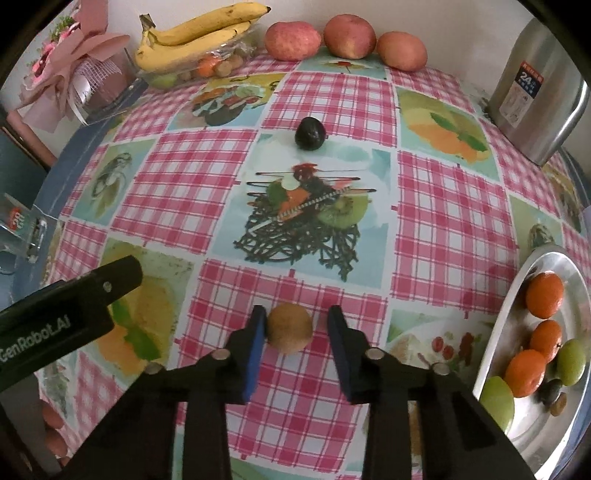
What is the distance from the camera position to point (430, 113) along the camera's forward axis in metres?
0.175

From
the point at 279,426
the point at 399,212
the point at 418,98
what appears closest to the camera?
the point at 279,426

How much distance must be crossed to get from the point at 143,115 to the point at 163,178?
170 millimetres

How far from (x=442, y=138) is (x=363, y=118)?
8.1 centimetres

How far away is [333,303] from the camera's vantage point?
5.15 inches

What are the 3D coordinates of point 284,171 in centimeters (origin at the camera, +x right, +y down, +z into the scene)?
(-0.8, -6.3, 16.5)

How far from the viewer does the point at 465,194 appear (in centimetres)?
14.5

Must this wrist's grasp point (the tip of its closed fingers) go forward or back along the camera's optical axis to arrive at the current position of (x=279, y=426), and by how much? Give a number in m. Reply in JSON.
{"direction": "back", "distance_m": 0.021}

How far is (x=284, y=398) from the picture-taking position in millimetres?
114

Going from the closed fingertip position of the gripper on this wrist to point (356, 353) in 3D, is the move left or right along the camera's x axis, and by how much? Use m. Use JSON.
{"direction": "right", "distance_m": 0.024}

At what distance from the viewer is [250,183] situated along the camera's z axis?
0.540 feet

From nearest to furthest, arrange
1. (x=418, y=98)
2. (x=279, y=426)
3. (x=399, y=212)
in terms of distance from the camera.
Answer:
(x=279, y=426)
(x=399, y=212)
(x=418, y=98)

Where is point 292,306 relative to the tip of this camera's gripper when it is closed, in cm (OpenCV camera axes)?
(-0.2, -0.9, -1.2)

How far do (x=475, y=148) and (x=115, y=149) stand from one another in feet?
1.432

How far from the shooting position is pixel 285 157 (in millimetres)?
170

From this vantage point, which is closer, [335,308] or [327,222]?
[335,308]

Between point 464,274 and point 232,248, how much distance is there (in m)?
0.164

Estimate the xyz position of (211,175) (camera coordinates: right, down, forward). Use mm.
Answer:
(-69, -65, 172)

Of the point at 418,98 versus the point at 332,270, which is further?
the point at 418,98

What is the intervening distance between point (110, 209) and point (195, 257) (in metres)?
0.136

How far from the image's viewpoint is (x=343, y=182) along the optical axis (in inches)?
6.16

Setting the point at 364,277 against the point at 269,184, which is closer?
the point at 364,277

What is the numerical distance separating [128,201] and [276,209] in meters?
0.154

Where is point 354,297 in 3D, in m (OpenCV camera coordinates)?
(0.036, 0.026, 0.131)

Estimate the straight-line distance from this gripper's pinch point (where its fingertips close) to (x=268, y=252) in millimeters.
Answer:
45

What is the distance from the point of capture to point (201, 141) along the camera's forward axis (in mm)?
188

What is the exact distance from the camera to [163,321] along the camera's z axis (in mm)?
136
